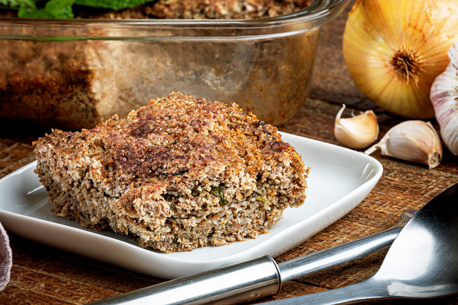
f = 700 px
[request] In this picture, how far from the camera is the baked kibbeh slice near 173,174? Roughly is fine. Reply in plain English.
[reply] The distance from the camera to the baked kibbeh slice near 173,174 is 260 millimeters.
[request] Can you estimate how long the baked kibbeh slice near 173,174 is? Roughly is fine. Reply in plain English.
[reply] The estimated length of the baked kibbeh slice near 173,174 is 105 millimeters.
